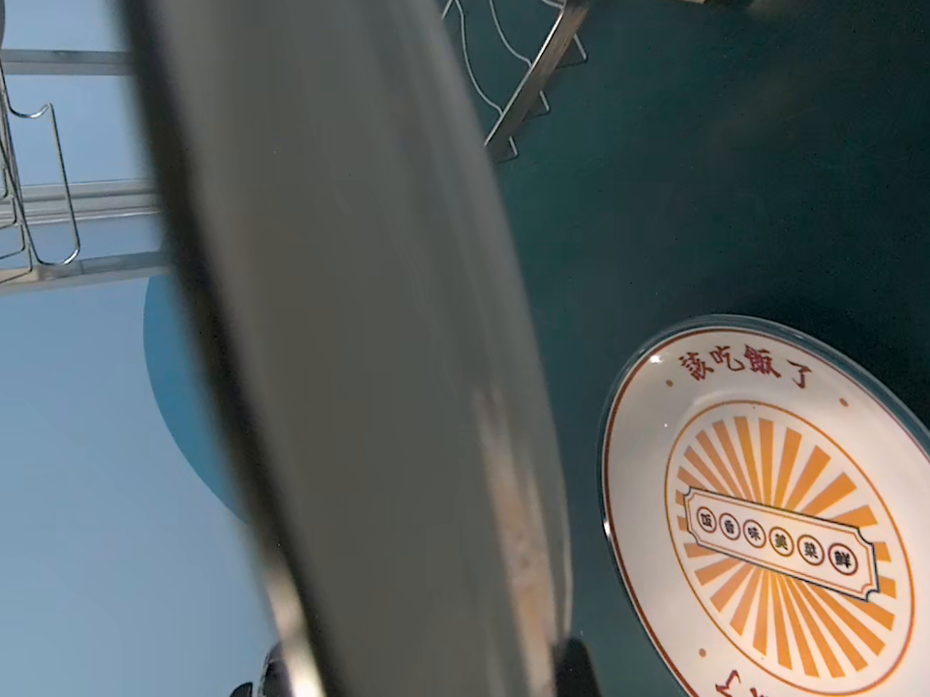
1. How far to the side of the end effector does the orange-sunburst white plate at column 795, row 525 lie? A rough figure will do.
It's 13 cm to the right.
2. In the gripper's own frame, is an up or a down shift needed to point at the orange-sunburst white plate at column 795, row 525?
You'd move down.
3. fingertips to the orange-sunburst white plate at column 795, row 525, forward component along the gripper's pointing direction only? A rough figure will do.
Something like 16 cm.
